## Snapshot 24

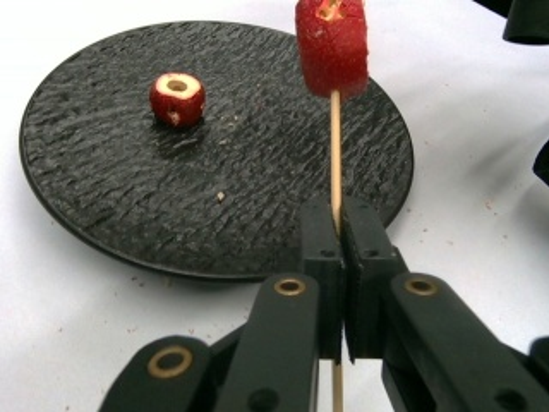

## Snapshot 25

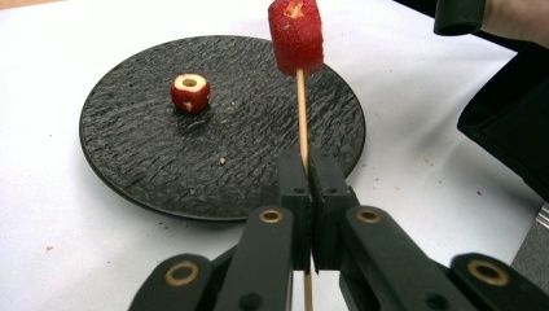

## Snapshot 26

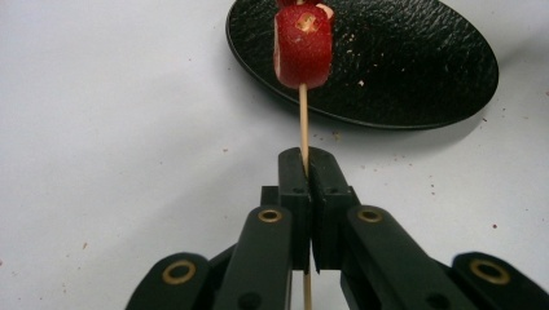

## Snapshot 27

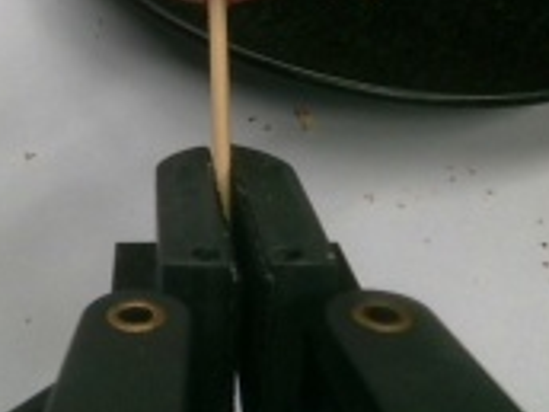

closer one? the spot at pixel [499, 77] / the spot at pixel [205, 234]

spot at pixel [205, 234]

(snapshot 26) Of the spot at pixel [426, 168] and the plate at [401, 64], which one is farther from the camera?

plate at [401, 64]

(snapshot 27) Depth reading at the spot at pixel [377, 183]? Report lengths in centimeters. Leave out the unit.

17.9

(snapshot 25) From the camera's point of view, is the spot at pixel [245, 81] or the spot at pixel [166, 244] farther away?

spot at pixel [245, 81]

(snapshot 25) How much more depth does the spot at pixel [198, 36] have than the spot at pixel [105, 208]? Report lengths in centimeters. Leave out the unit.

10.4

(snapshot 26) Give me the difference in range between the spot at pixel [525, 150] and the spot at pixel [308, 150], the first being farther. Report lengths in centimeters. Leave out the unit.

8.3

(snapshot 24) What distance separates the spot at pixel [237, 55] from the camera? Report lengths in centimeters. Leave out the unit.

26.4

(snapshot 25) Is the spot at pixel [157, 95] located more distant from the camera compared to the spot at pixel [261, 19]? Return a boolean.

False

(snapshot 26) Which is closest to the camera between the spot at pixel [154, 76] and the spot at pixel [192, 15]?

spot at pixel [154, 76]

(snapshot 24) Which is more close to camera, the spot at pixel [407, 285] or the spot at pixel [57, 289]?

spot at pixel [407, 285]

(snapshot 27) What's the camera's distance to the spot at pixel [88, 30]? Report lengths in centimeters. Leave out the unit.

18.9

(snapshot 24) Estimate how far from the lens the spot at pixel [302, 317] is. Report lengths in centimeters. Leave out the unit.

6.4

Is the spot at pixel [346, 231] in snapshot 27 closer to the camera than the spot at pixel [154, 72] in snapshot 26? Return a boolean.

True

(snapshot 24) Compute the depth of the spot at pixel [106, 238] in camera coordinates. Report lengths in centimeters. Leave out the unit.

15.4

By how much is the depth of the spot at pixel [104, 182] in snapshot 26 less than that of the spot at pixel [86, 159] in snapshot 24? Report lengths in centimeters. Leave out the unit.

3.3

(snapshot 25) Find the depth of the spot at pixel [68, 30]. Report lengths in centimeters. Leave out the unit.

30.4

